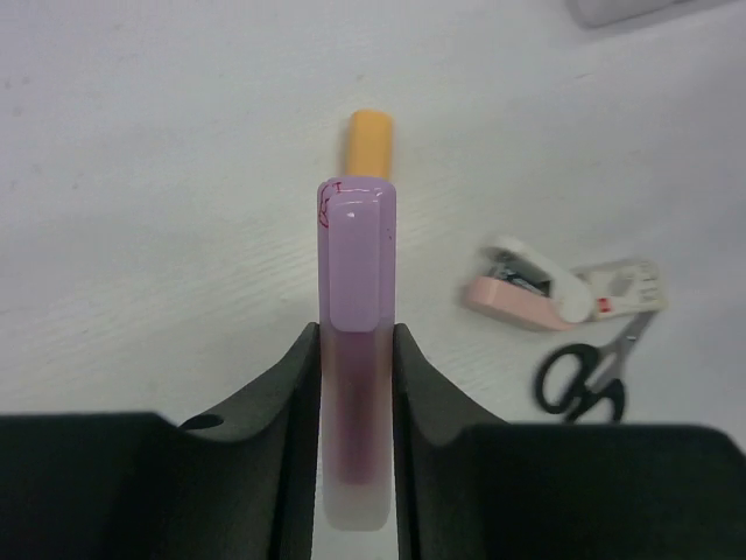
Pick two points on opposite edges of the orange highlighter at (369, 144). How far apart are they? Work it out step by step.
Real size ≈ 2.6 cm
Edges: (345, 143), (392, 145)
Size in pixels = √((392 − 345)² + (145 − 143)²) = 47 px
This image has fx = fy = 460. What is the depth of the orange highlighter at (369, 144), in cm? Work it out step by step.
Depth = focal length × real size ÷ size in pixels = 460 × 2.6 ÷ 47 = 25.4 cm
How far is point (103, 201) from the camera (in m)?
0.22
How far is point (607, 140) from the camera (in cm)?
30.7
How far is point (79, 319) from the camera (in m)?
0.21
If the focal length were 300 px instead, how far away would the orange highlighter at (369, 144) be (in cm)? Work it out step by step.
Depth = focal length × real size ÷ size in pixels = 300 × 2.6 ÷ 47 = 16.6 cm
